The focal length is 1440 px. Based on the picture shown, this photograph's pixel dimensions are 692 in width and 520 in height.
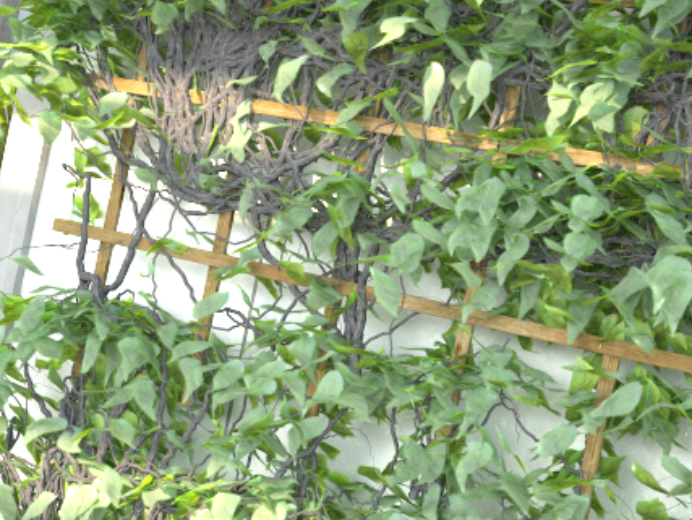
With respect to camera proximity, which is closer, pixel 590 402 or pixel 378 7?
pixel 590 402

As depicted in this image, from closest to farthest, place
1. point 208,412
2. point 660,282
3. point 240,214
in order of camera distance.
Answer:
1. point 660,282
2. point 240,214
3. point 208,412

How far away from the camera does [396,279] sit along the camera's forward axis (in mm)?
2075

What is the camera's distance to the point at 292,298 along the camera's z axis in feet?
7.06

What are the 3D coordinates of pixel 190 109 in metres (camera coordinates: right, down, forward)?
(-0.23, -0.22, 2.09)

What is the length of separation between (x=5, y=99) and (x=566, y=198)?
3.04 ft

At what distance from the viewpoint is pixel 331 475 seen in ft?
6.70

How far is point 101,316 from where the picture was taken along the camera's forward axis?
205cm

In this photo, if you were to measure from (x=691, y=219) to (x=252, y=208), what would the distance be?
0.62 m

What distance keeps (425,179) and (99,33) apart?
647mm

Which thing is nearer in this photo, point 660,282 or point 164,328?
point 660,282

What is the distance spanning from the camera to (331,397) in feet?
5.98

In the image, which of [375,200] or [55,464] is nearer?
[375,200]

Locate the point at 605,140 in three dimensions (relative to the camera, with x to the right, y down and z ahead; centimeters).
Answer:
(33, -15, 180)

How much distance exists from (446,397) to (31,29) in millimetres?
877

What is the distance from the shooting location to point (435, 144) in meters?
1.97

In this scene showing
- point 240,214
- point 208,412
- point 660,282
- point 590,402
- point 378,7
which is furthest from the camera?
point 208,412

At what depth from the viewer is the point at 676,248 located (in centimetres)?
163

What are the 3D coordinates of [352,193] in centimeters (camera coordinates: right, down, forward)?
(1, -9, 189)

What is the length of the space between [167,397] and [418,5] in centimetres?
67

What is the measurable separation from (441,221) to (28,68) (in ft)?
2.49

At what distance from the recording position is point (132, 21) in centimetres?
217

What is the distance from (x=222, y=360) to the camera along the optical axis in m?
2.04
